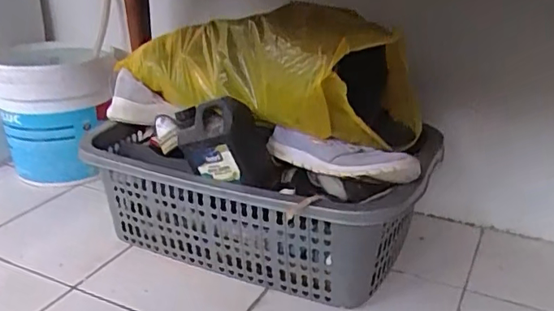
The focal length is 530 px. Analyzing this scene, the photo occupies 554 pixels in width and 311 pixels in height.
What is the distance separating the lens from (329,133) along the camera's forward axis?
2.589ft

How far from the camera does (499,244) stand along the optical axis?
99.7 centimetres

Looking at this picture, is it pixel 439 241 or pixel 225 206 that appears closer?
pixel 225 206

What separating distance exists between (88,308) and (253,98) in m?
0.439

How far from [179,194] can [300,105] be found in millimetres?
257

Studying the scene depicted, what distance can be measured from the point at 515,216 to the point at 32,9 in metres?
1.205

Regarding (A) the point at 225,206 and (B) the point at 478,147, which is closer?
(A) the point at 225,206

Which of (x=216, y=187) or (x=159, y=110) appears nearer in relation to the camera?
(x=216, y=187)

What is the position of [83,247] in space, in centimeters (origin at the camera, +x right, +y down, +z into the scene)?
(-44.8, 21.2, 122.0)

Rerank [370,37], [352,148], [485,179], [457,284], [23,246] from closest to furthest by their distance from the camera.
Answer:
[370,37]
[352,148]
[457,284]
[485,179]
[23,246]

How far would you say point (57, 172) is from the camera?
1.223 metres

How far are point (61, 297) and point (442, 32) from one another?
73.1cm

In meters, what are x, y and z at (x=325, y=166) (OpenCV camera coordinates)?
(0.068, 0.016, 0.741)

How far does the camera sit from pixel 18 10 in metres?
1.248

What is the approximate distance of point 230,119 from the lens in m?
0.786

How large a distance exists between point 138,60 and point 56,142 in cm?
35.8

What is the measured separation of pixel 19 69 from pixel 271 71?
0.629m

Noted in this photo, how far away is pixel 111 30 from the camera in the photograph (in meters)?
1.207

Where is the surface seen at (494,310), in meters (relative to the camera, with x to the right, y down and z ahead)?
(0.344, 0.246, 0.836)

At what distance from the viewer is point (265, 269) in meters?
0.859

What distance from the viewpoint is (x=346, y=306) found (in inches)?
32.81

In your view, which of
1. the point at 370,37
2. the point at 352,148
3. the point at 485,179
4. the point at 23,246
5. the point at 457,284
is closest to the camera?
the point at 370,37

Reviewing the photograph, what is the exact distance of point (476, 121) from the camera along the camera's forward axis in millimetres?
915
